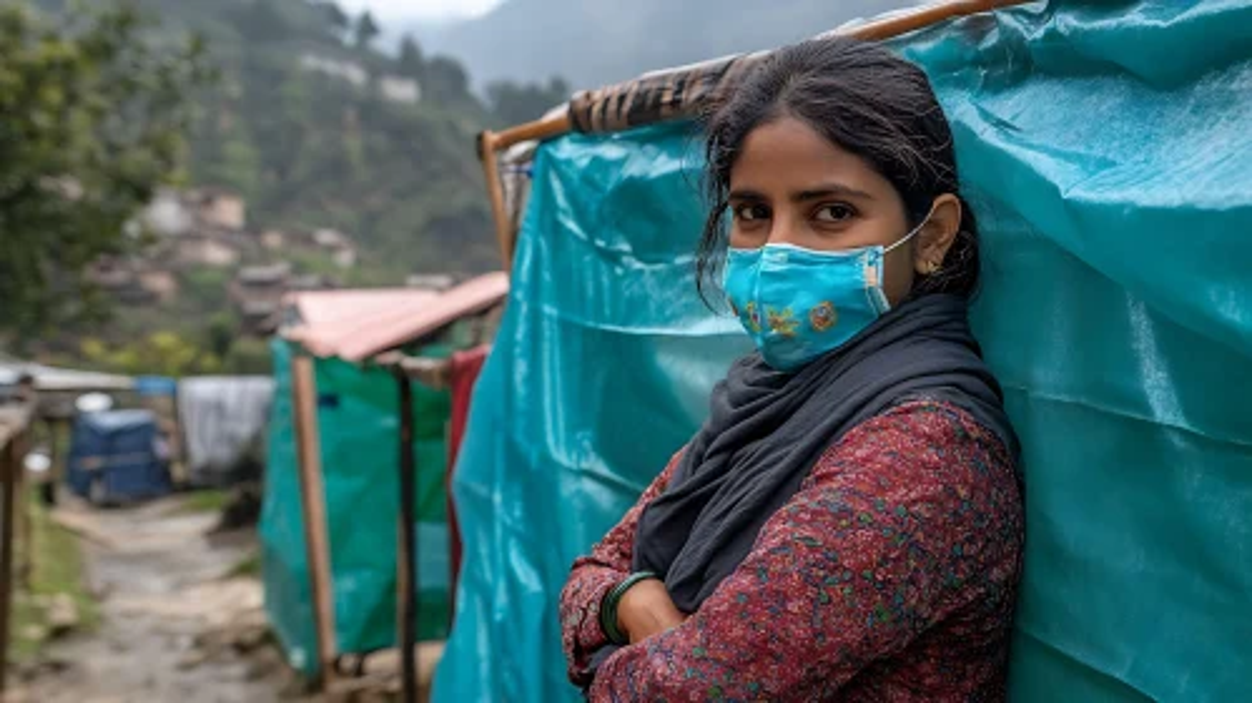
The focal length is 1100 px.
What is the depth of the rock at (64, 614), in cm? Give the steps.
Edges: (60, 591), (60, 635)
Actual size ≈ 31.1 cm
Apparent size = 635 - 591 = 44 px
Distance = focal length · actual size / apparent size = 1100 · 31.1 / 44 = 777.5 cm
